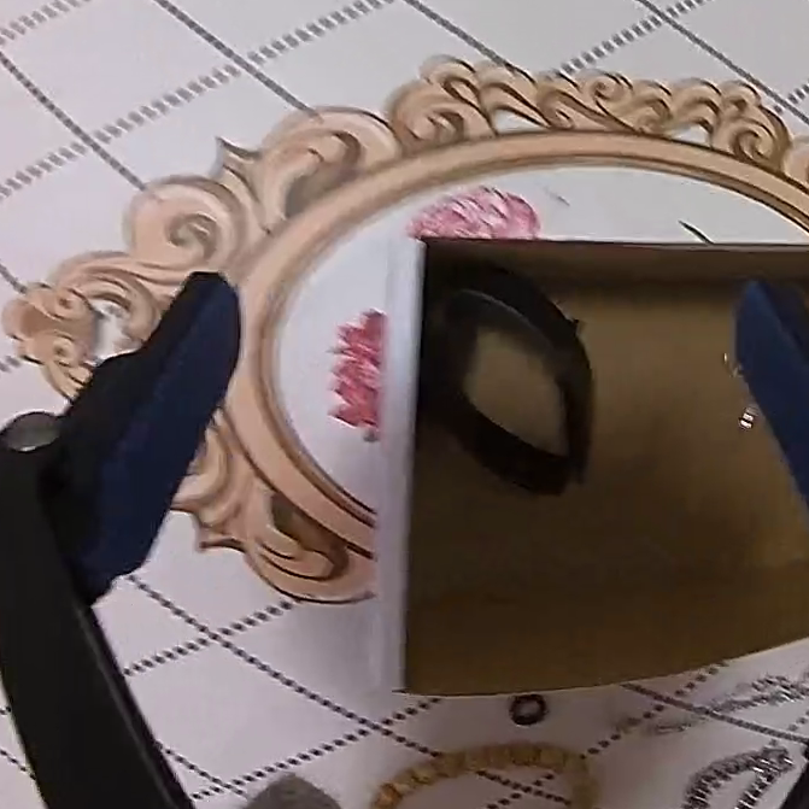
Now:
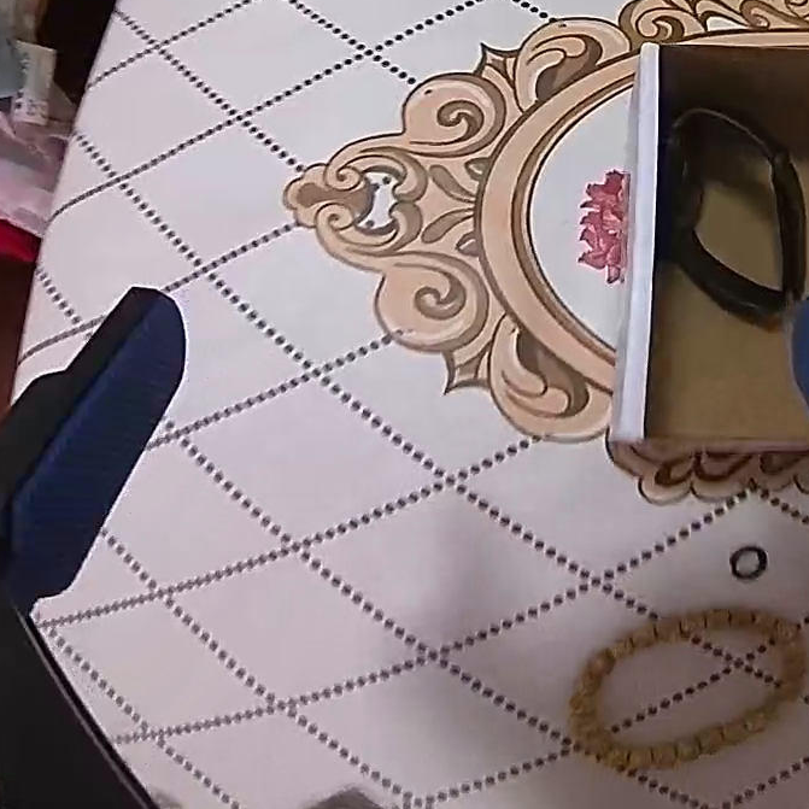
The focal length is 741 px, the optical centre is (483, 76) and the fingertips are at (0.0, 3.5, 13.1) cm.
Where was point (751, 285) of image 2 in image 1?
[531, 450]
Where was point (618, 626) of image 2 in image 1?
[403, 763]
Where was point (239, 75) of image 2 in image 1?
out of view
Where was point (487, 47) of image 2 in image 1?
[226, 144]
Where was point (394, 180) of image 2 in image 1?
[121, 310]
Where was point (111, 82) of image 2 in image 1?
out of view
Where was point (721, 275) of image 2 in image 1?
[496, 439]
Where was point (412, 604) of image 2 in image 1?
[192, 746]
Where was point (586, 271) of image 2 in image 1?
[341, 428]
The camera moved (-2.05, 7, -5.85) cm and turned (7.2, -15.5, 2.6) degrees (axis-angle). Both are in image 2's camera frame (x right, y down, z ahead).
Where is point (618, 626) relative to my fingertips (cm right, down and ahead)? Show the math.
Same point in image 1: (403, 763)
Lens distortion: too large to triangulate
Depth by eye ≈ 19.9 cm
Right of the camera ≈ 4.6 cm
Down from the camera ≈ 18.8 cm
From the fingertips = (right, down, depth) - fingertips = (4.6, 18.8, 19.9) - (0.0, 3.5, 13.1) = (4.6, 15.3, 6.8) cm
If I closed now, would that point be between the fingertips? no
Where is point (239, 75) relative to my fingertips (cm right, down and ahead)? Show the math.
Same point in image 1: out of view, so can't triangulate
Depth by eye ≈ 31.8 cm
Right of the camera ≈ -10.9 cm
Down from the camera ≈ -0.1 cm
From the fingertips = (right, down, depth) - fingertips = (-10.9, -0.1, 31.8) - (0.0, 3.5, 13.1) = (-10.9, -3.6, 18.7) cm
If I closed now, would that point be between the fingertips? no
